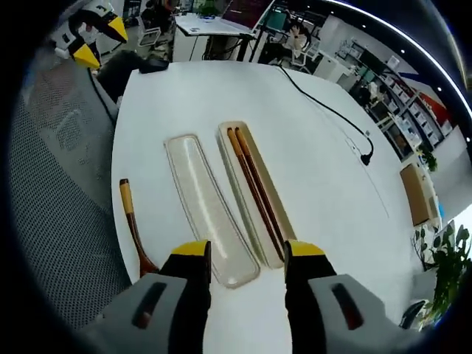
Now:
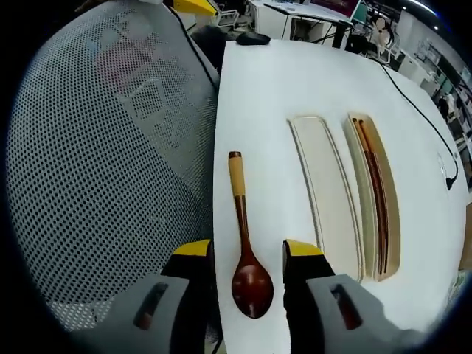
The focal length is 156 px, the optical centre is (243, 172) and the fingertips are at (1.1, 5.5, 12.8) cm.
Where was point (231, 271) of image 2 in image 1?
[137, 274]
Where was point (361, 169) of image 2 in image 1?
[232, 172]
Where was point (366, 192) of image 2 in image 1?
[239, 191]
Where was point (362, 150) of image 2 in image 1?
[234, 155]
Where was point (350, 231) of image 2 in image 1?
[230, 228]
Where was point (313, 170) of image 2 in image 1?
[184, 182]
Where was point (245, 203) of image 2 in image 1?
[135, 218]
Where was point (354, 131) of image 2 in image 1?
[226, 140]
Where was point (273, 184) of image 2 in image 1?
[153, 199]
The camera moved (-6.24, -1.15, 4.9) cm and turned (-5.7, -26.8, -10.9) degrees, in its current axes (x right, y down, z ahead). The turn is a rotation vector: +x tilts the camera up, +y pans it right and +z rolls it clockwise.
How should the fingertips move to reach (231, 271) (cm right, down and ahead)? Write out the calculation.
In image 1: (137, 274)
Lens distortion: too large to triangulate
Depth by eye ≈ 13.5 cm
Right of the camera ≈ -1.3 cm
Down from the camera ≈ 10.0 cm
From the fingertips = (right, down, depth) - fingertips = (-1.3, 10.0, 13.5) - (1.1, 5.5, 12.8) = (-2.4, 4.5, 0.7) cm
Between the fingers? no
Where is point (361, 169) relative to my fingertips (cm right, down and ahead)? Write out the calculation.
In image 1: (232, 172)
Lens distortion: too large to triangulate
Depth by eye ≈ 16.0 cm
Right of the camera ≈ 15.1 cm
Down from the camera ≈ -0.4 cm
From the fingertips = (right, down, depth) - fingertips = (15.1, -0.4, 16.0) - (1.1, 5.5, 12.8) = (14.0, -5.9, 3.2) cm
Between the fingers? no
